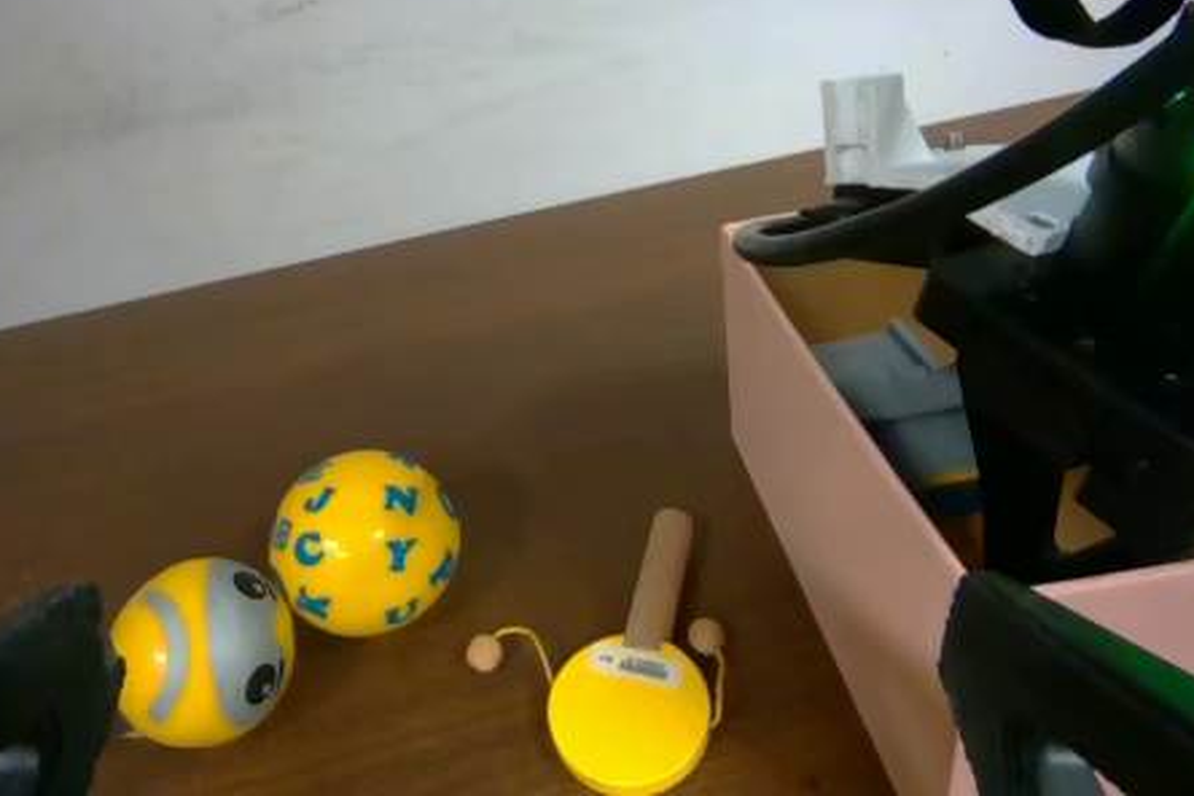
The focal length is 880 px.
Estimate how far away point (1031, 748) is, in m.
0.082
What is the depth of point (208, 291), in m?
0.597
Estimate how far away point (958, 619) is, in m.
0.093
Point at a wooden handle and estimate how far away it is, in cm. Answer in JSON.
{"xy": [670, 536], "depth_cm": 31.4}
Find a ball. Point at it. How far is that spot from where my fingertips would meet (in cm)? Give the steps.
Where the fingertips would meet: pixel (530, 623), depth ~ 9.5 cm
Ball: pixel (364, 528), depth ~ 28.1 cm
Forward = object depth - fingertip depth = 28.1 - 9.5 = 18.6 cm
Right of the fingertips ~ -5.5 cm
Down from the fingertips ~ 3.5 cm
Total distance = sqrt(forward**2 + right**2 + down**2) = sqrt(18.6**2 + (-5.5)**2 + 3.5**2) = 19.7 cm
